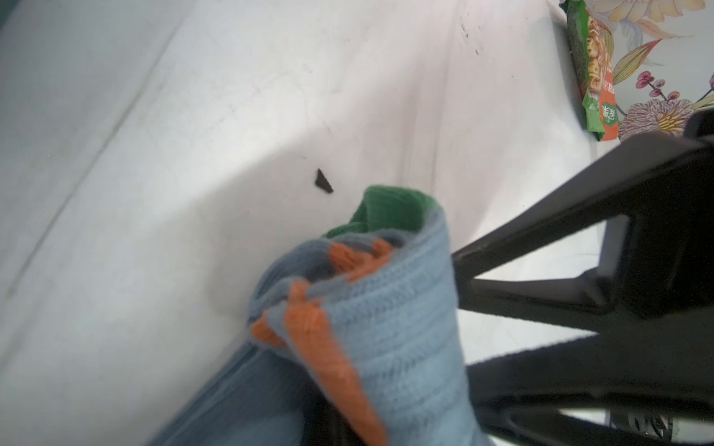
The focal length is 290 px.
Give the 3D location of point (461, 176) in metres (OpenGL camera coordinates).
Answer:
(0.061, 0.026, -0.173)

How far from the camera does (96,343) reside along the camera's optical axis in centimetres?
6.6

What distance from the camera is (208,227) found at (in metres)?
0.085

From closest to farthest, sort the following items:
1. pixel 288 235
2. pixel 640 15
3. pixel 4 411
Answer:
pixel 4 411, pixel 288 235, pixel 640 15

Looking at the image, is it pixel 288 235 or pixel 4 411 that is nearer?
pixel 4 411

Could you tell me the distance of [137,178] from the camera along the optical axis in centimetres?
7.7

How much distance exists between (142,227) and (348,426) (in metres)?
0.073

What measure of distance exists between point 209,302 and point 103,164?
45mm

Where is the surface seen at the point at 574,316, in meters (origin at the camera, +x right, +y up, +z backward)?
(0.080, -0.032, -0.110)

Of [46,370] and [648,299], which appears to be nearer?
[46,370]

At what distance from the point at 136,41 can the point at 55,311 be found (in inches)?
2.91

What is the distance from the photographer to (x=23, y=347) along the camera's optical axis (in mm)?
59

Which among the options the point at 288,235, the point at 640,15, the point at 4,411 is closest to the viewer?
the point at 4,411

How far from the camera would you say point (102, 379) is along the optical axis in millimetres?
65

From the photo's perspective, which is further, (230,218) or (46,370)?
(230,218)

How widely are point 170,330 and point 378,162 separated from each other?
100 mm

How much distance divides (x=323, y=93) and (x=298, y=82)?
12 mm

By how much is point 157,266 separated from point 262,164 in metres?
0.044

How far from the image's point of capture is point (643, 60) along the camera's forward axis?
417 millimetres

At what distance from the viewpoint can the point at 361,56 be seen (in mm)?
141

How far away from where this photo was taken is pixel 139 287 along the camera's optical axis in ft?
0.239

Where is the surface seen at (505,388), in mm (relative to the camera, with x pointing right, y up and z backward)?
(33, -35, -66)

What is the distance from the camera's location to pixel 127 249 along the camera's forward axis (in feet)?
0.237
